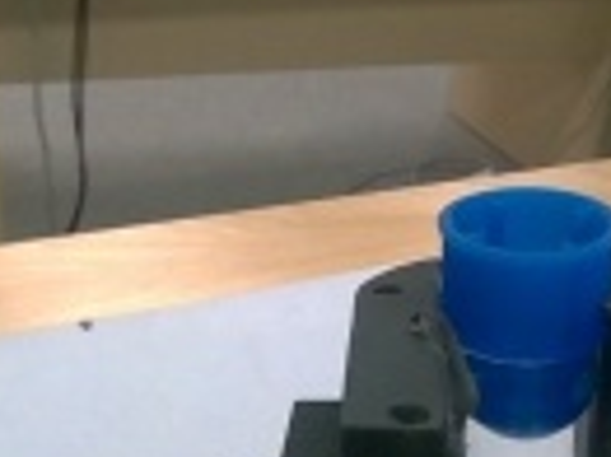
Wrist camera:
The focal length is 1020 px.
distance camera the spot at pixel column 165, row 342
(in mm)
382 millimeters

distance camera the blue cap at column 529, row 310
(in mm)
93 millimeters

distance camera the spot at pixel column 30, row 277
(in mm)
454 millimeters

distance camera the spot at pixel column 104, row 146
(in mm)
2102 millimeters

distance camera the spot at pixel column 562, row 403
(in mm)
97 millimeters

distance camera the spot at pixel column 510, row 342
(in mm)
95 millimeters

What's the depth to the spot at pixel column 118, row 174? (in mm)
1990 millimeters

